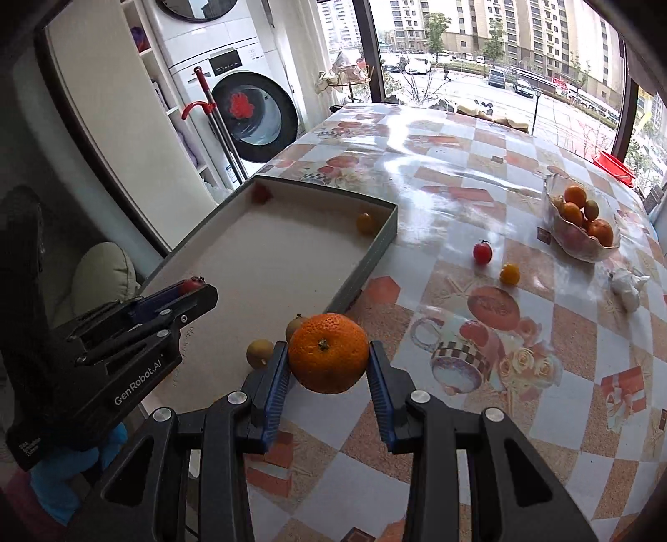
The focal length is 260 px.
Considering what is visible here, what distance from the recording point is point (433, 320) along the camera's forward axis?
19.5cm

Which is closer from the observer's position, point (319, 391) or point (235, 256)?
point (319, 391)

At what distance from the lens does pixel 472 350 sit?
17.3cm

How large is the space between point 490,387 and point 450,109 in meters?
1.66

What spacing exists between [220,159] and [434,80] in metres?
2.98

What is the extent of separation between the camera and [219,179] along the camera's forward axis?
1.20m

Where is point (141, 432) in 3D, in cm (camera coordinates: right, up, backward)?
(-5.4, -4.3, -5.1)

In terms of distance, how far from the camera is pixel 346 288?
193 mm

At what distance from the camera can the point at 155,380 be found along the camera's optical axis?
0.09 metres

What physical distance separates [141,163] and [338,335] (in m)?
0.87

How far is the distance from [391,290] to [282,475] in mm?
176

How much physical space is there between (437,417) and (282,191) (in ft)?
1.02

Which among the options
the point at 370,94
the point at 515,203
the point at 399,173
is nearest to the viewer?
the point at 515,203

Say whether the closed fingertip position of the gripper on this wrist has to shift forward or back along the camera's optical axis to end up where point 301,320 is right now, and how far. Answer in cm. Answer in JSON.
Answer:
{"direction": "forward", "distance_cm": 6.1}

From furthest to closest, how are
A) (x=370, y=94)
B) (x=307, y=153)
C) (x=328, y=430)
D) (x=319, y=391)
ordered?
(x=370, y=94) > (x=307, y=153) > (x=328, y=430) > (x=319, y=391)

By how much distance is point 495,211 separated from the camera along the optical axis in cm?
24.7

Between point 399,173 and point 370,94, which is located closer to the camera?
point 399,173

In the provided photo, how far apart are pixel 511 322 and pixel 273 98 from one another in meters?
1.07

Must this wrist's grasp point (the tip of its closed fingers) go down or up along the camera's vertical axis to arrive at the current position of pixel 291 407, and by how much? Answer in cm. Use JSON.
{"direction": "down", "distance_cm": 5.6}

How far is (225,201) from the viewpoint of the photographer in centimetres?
30.1

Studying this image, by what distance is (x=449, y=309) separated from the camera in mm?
197

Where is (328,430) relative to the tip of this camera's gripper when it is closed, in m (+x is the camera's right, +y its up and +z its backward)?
(0.000, -0.067, -0.034)

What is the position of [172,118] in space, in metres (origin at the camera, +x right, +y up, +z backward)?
(-0.737, 0.797, -0.867)

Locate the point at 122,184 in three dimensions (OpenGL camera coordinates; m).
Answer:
(-0.637, 0.314, -0.563)

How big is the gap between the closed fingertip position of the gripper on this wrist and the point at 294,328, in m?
0.06

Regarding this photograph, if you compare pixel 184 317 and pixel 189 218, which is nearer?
pixel 184 317

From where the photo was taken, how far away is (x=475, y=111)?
1.09 m
